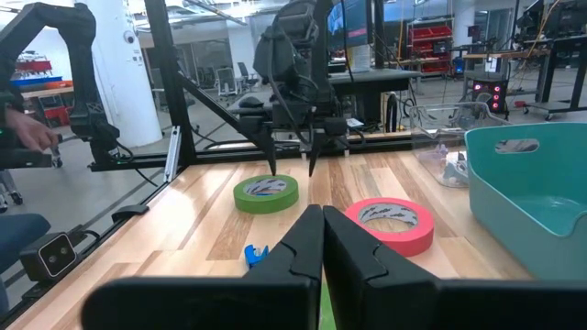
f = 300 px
1. If the pink tape roll near x=410, y=242 were exchanged with the green tape roll near x=266, y=193, would the pink tape roll near x=410, y=242 have to travel rightward in the camera's view?
No
2. Turned upside down, would this picture show the green tape roll near x=266, y=193 on the gripper's right?
Yes
3. Would a camera move just long enough to touch the pink tape roll near x=410, y=242 be too short to touch the green tape roll near x=266, y=193?
Yes
4. To make 'the pink tape roll near x=410, y=242 is ___ the camera than the green tape roll near x=266, y=193' true, which would you put in the blank, farther from or closer to?
Closer to
5. If this image were rotated 180 degrees, which side of the pink tape roll near x=410, y=242 would the gripper be on, left or right?
Right
